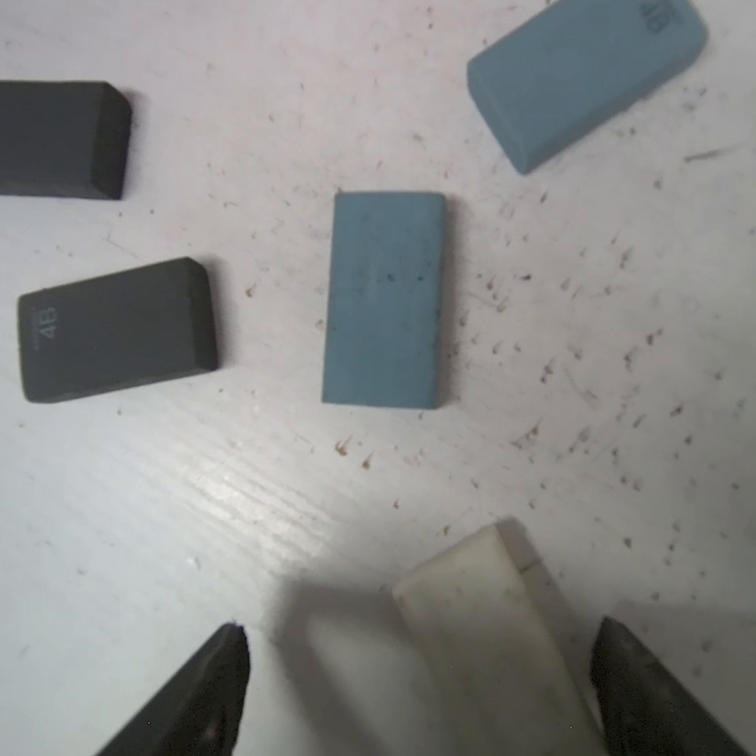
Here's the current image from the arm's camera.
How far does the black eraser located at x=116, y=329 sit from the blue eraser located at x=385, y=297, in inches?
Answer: Just about 2.5 in.
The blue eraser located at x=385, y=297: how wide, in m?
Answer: My estimate is 0.025 m.
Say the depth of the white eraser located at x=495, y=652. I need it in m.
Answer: 0.095 m.
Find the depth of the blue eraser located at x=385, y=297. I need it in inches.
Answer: 3.9 in or so.
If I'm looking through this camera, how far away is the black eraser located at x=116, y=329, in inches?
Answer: Approximately 4.2 in.
